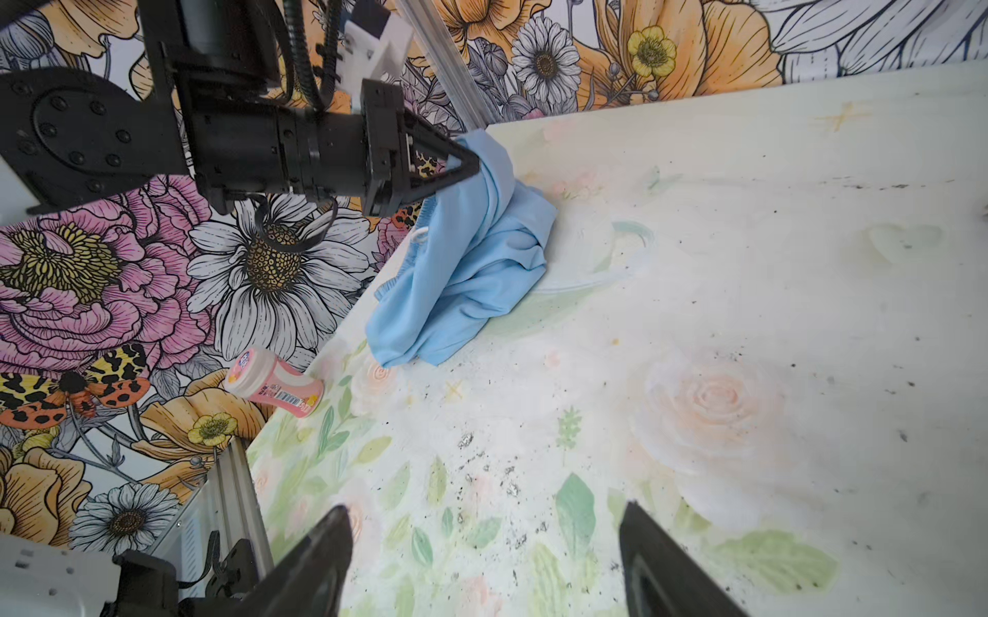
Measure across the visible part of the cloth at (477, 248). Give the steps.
Real size ≈ 22.4 cm
Edge pixels: (414, 358), (517, 180)
Size in pixels = √((517 - 414)² + (358 - 180)²) = 206 px
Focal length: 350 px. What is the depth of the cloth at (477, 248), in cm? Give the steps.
Depth = focal length · real size / size in pixels = 350 · 22.4 / 206 = 38.1 cm
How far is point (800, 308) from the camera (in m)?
0.248
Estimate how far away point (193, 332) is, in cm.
51.7
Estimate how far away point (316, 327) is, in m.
0.633
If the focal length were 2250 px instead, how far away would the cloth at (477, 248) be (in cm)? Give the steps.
Depth = focal length · real size / size in pixels = 2250 · 22.4 / 206 = 244.7 cm
